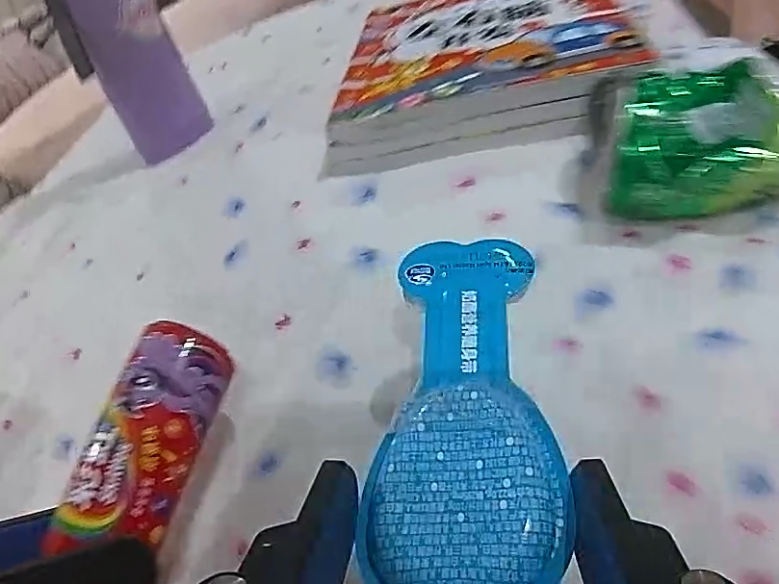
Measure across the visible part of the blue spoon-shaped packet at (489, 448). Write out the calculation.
Physical span ~ 3.5 cm
Edge pixels: (377, 448), (559, 448)
Apparent span = 559 - 377 = 182 px
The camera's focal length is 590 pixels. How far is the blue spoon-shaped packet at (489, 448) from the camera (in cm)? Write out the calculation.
Distance = focal length * physical span / apparent span = 590 * 3.5 / 182 = 11.3 cm
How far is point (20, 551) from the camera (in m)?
0.125
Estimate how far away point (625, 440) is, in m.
0.155
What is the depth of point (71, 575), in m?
0.106
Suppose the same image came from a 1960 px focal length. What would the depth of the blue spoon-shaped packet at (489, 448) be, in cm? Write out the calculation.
Distance = focal length * physical span / apparent span = 1960 * 3.5 / 182 = 37.7 cm
